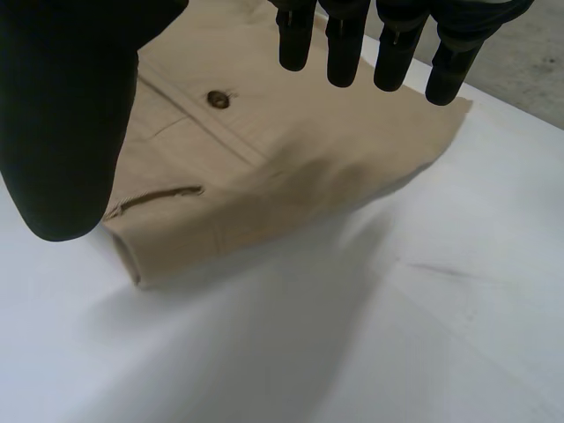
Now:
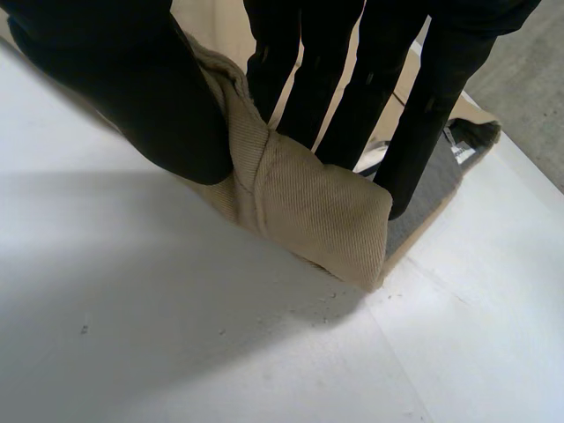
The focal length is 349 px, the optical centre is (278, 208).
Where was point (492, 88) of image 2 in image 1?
[427, 41]
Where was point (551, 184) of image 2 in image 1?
[512, 108]
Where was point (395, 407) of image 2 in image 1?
[523, 409]
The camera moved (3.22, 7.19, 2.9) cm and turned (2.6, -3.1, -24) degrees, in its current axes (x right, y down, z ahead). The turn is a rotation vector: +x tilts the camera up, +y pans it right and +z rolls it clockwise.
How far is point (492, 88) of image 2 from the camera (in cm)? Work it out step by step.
Match in image 1: (427, 41)
Lens distortion: small
Corrected for the turn = (427, 41) rotated by (-2.6, 3.1, 24) degrees = (500, 134)
Parallax in y = 134 − 88 = 46 px
Pixels from centre = 134 − 208 = -74 px
Depth = (focal length × move down − pixels from centre × move ahead) ÷ parallax = (349 × 7.19 − (-74) × 2.9) ÷ 46 = (2509.31 − (-214.6)) ÷ 46 = 2723.91 ÷ 46 = 59.2 cm
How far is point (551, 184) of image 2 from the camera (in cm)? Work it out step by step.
Match in image 1: (512, 108)
Lens distortion: small
Corrected for the turn = (512, 108) rotated by (-2.6, 3.1, 24) degrees = (557, 232)
Parallax in y = 232 − 184 = 48 px
Pixels from centre = 232 − 208 = 24 px
Depth = (focal length × move down − pixels from centre × move ahead) ÷ parallax = (349 × 7.19 − 24 × 2.9) ÷ 48 = (2509.31 − 69.6) ÷ 48 = 2439.71 ÷ 48 = 50.8 cm
